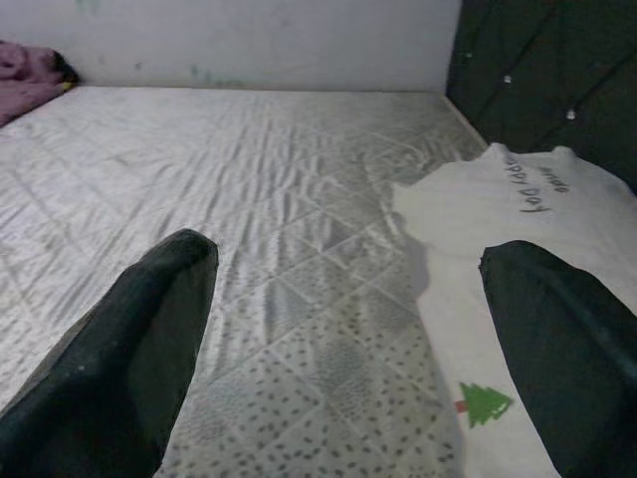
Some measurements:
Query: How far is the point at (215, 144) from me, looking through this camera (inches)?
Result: 40.1
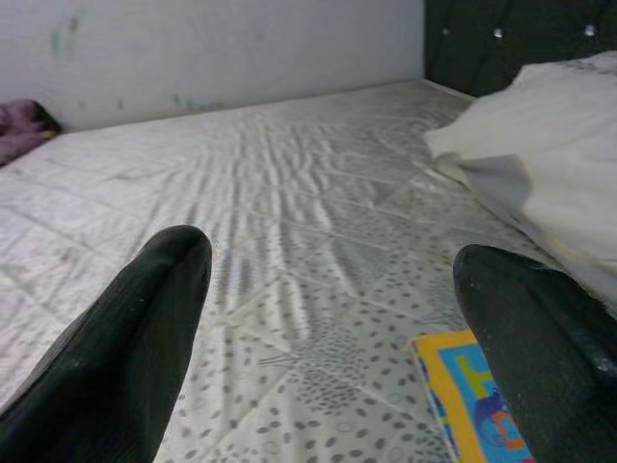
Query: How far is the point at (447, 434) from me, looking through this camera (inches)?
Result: 10.9
